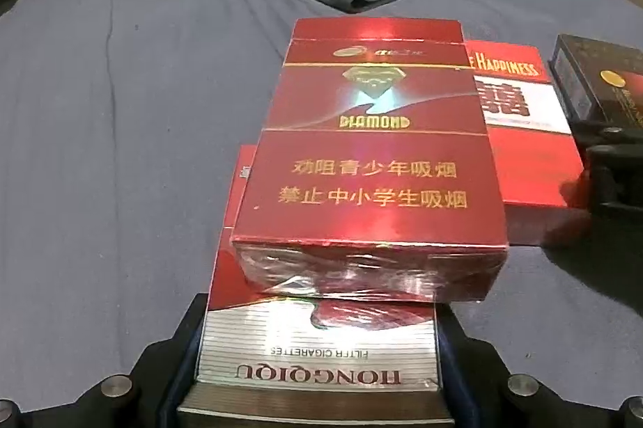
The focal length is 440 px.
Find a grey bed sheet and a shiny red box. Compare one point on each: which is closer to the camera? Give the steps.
Grey bed sheet: pixel (24, 224), depth ≈ 15.2 cm
Shiny red box: pixel (373, 186), depth ≈ 9.4 cm
Depths: 9.4 < 15.2
Closer: shiny red box
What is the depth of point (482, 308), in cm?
13.3
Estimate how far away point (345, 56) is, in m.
0.131
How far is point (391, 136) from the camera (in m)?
0.105
